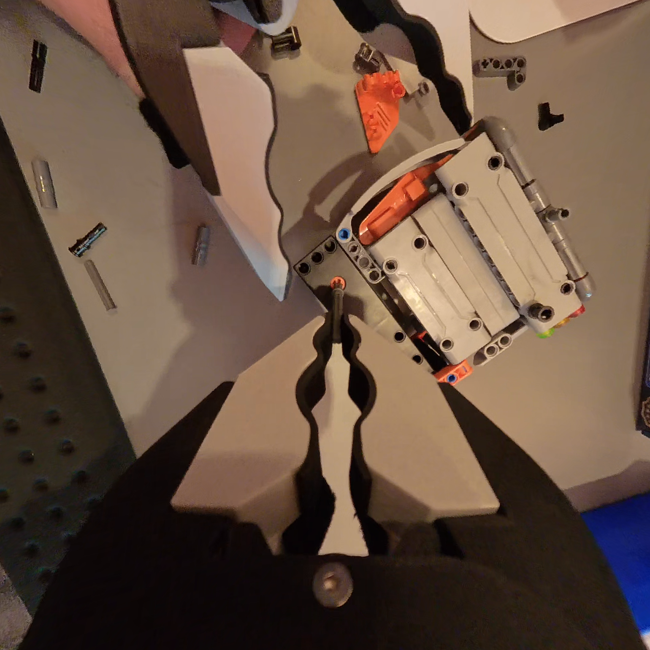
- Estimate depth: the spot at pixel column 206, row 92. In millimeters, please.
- Its depth is about 112 mm.
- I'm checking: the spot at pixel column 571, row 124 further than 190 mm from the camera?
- Yes
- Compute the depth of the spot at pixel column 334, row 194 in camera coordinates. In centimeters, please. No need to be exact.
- About 23 cm.
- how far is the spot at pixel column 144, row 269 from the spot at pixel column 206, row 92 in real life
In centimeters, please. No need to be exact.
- I get 14 cm.
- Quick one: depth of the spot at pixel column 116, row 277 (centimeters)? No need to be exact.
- Around 22 cm.
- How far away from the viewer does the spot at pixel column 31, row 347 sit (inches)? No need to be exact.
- That's 8 in.
